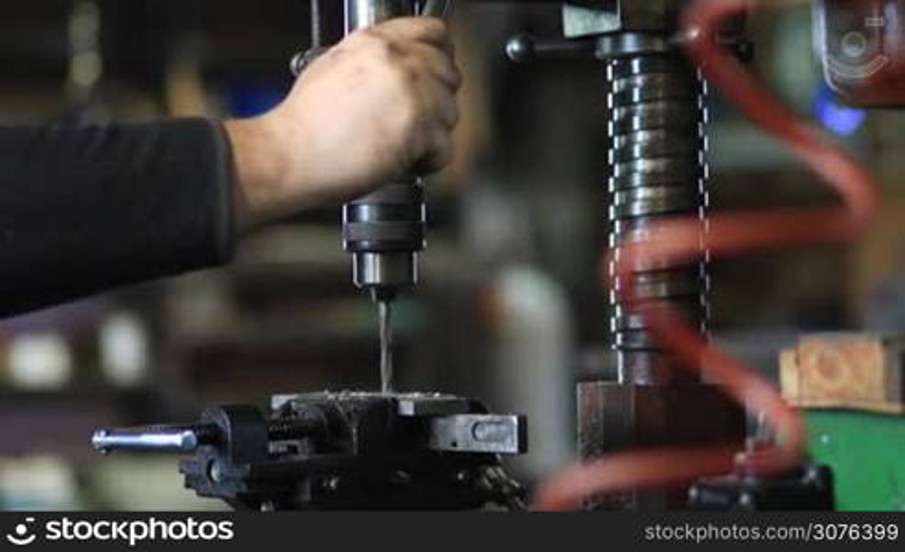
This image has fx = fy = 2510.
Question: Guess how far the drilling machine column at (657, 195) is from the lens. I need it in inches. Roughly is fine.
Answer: 67 inches

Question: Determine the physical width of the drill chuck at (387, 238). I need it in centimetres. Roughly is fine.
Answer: 6 centimetres

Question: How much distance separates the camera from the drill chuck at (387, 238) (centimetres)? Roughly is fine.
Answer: 170 centimetres

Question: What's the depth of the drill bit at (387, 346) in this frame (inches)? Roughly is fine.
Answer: 68 inches

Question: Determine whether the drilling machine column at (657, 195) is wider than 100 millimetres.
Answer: no

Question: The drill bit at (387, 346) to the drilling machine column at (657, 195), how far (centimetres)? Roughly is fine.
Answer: 21 centimetres

